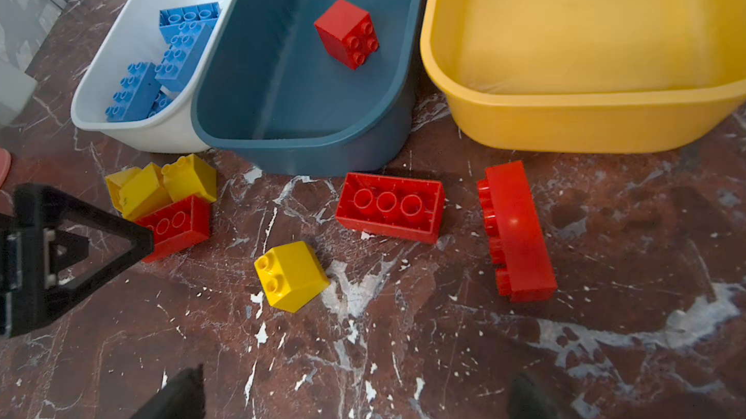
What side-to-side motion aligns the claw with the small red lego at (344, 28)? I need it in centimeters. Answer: 0.8 left
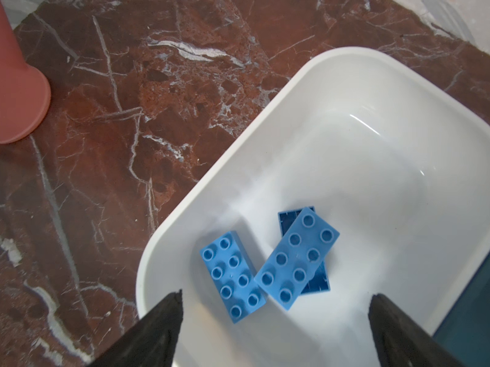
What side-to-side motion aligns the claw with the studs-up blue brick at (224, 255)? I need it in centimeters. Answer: 4.3 left
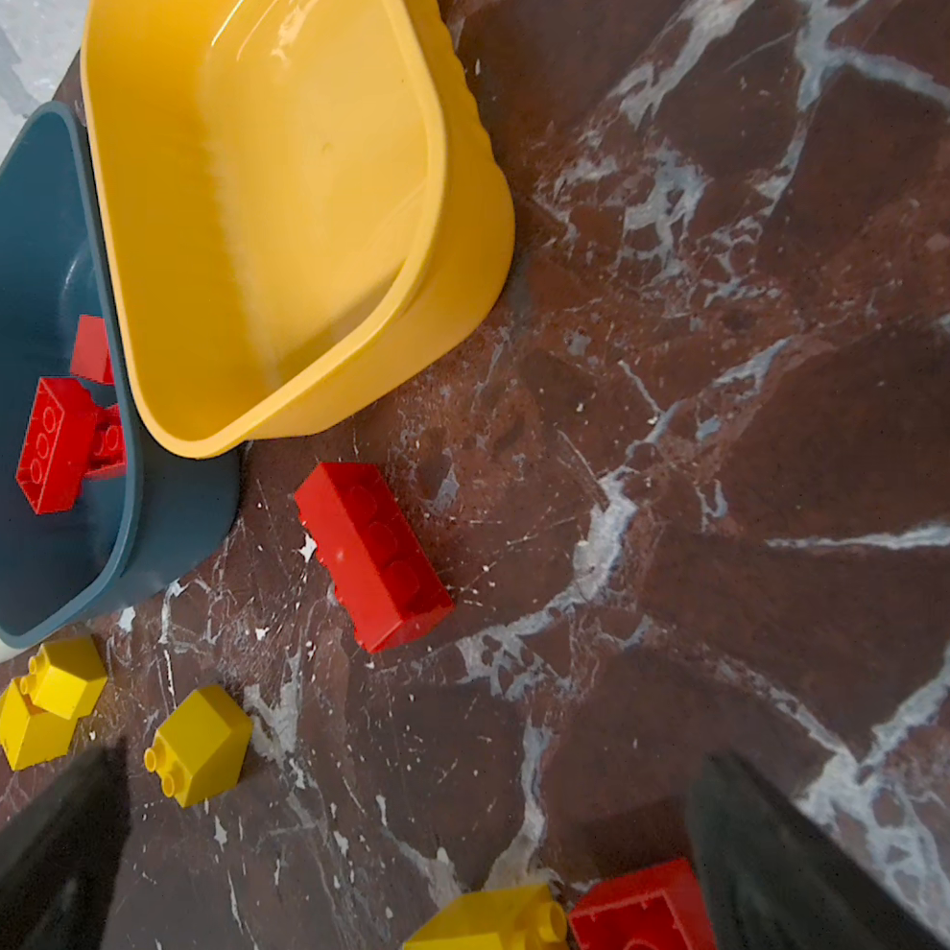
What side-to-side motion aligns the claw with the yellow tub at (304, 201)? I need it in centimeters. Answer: 4.7 left
